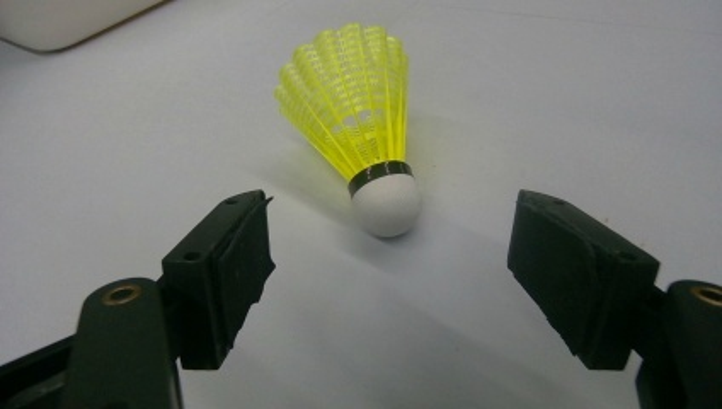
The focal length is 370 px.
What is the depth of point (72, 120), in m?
0.25
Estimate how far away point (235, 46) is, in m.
0.29
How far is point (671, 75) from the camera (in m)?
0.20
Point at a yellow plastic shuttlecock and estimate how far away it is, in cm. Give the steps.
Location: (341, 89)
Edge pixels: (315, 40), (415, 182)
Apparent size = √((415 - 315)² + (182 - 40)²) = 174 px
Actual size ≈ 7.2 cm
Distance from the camera = focal length · actual size / apparent size = 370 · 7.2 / 174 = 15.3 cm
